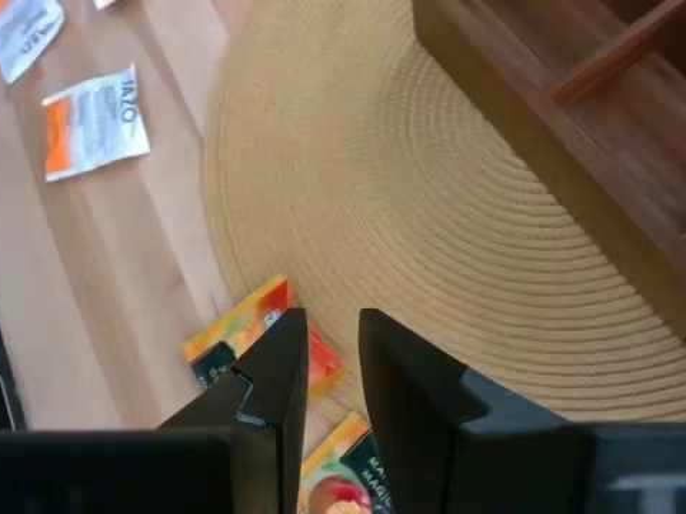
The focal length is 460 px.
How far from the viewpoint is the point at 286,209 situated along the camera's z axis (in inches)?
10.23

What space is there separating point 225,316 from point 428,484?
0.197 meters

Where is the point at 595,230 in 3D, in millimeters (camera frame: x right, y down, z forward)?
(112, -12, 219)

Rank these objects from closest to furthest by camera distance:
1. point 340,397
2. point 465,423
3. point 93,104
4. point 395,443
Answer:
1. point 465,423
2. point 395,443
3. point 340,397
4. point 93,104

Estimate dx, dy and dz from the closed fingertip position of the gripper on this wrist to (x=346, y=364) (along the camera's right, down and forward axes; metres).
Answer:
(0.001, 0.037, 0.131)

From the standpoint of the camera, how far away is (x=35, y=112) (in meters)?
0.310

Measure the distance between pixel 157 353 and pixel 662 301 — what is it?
0.251 metres

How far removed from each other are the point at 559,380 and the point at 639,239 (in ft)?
0.238

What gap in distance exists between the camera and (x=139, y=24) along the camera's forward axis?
0.986ft

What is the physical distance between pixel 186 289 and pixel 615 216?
0.215m

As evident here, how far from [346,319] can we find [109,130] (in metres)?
0.195

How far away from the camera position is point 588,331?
0.222 meters

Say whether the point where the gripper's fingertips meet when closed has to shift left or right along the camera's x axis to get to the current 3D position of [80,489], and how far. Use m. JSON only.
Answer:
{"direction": "left", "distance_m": 0.020}

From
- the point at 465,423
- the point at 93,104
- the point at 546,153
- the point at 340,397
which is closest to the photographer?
the point at 465,423

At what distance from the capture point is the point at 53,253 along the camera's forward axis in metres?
0.290

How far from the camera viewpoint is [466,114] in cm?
24.7

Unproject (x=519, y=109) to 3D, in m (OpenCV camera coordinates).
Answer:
(0.076, -0.064, 0.209)

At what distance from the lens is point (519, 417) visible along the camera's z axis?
0.064 metres

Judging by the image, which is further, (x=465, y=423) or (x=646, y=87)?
(x=646, y=87)

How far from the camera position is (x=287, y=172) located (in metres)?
0.263

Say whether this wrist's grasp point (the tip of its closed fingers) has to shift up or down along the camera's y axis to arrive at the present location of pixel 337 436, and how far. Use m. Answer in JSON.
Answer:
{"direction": "down", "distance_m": 0.072}

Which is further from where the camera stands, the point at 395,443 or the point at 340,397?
the point at 340,397

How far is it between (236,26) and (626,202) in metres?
0.233

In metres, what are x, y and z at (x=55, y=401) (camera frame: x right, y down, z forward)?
(-0.181, 0.091, 0.275)

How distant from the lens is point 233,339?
0.248 m

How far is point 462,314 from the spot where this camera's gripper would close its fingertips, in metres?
0.137

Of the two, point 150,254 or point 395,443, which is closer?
point 395,443
